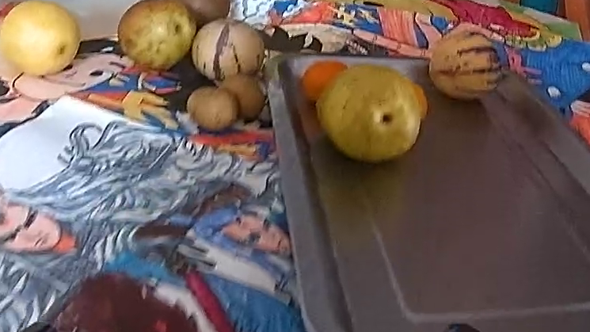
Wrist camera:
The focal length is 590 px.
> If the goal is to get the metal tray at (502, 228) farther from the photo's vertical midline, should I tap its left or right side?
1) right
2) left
2)
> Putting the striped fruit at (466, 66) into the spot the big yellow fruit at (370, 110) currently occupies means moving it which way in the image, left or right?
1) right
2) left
2)
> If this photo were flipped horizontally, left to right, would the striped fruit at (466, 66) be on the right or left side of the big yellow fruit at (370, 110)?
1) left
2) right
1)
